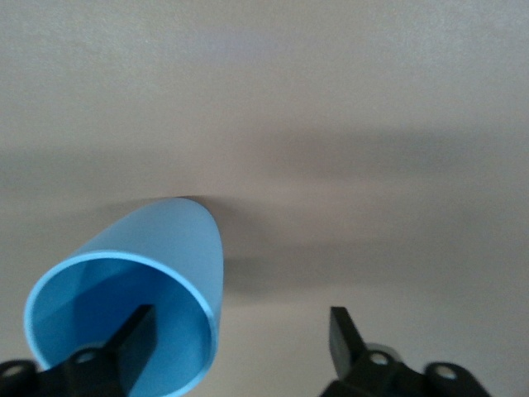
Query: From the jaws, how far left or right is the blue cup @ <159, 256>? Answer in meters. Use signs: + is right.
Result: -0.032
